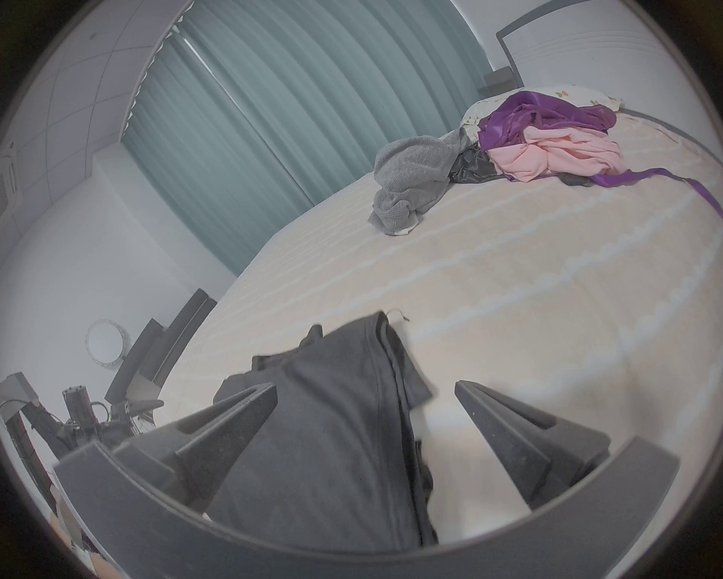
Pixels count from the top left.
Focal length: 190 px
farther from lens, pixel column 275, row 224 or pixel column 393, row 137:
pixel column 275, row 224
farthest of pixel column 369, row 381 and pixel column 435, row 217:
pixel column 435, row 217
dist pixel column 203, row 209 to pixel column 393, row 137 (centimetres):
205.9
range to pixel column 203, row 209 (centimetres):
170.1
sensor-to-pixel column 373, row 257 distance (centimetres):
31.1
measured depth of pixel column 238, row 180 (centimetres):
146.6
